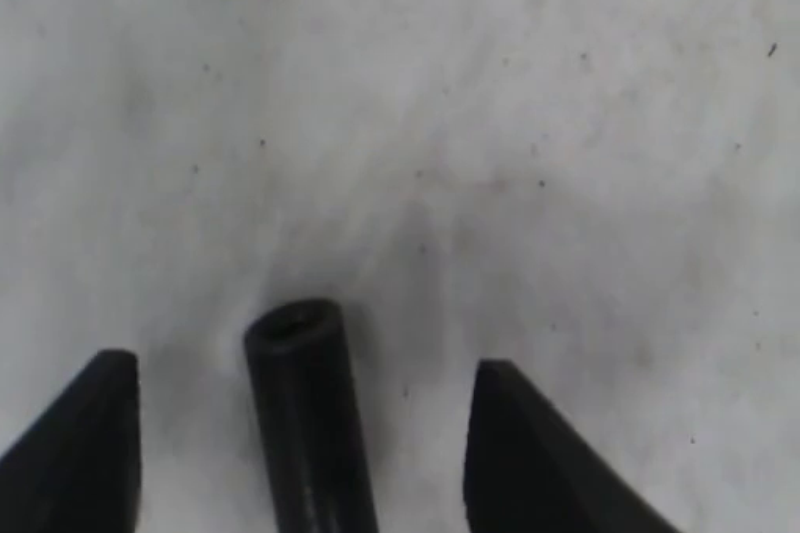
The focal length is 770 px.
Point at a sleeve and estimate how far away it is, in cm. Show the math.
Location: (311, 445)
Edge pixels: (264, 454), (363, 437)
Size in pixels = √((363 − 264)² + (454 − 437)²) = 100 px
Actual size ≈ 1.9 cm
Distance from the camera = focal length × actual size / size in pixels = 770 × 1.9 / 100 = 14.6 cm
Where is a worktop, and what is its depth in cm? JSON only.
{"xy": [267, 30], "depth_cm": 15.6}
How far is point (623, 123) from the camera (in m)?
0.162
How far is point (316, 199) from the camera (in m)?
0.161
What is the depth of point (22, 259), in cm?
15.7
